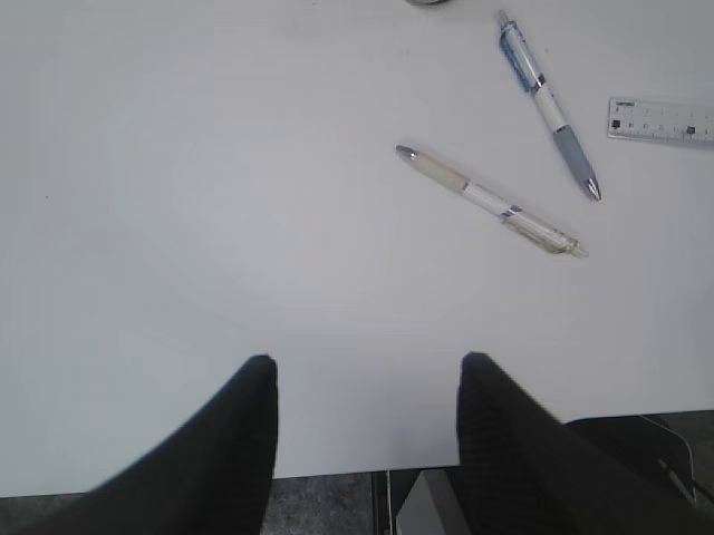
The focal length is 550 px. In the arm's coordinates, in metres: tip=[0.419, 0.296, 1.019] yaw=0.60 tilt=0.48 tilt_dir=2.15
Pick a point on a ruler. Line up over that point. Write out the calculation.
Ruler: at (667, 123)
Going straight down, the gripper lands at: (358, 336)
Gap right in the image ≈ 0.214 m
Gap up in the image ≈ 0.150 m
Image right, in the arm's axes = (cos(yaw), sin(yaw)) = (cos(0.60), sin(0.60)) = (0.825, 0.565)
Image up, in the arm's axes = (-sin(yaw), cos(yaw)) = (-0.565, 0.825)
Move = gap right × image right + gap up × image up = 0.214 × (0.825, 0.565) + 0.150 × (-0.565, 0.825) = (0.092, 0.245) m
New position = tip + move = (0.419, 0.296) + (0.092, 0.245) = (0.511, 0.541) m
Distance to move = √(0.092² + 0.245²) = 0.262 m
Lined up before the move (within 0.02 m)? 0.262 ≥ 0.02, so no
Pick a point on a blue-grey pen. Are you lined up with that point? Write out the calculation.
Blue-grey pen: at (514, 45)
Going straight down, the gripper lands at: (358, 336)
Gap right in the image ≈ 0.106 m
Gap up in the image ≈ 0.201 m
Image right, in the arm's axes = (cos(yaw), sin(yaw)) = (cos(0.60), sin(0.60)) = (0.825, 0.565)
Image up, in the arm's axes = (-sin(yaw), cos(yaw)) = (-0.565, 0.825)
Move = gap right × image right + gap up × image up = 0.106 × (0.825, 0.565) + 0.201 × (-0.565, 0.825) = (-0.026, 0.226) m
New position = tip + move = (0.419, 0.296) + (-0.026, 0.226) = (0.393, 0.522) m
Distance to move = √((-0.026)² + 0.226²) = 0.227 m
Lined up (within 0.02 m)? 0.227 ≥ 0.02, so no
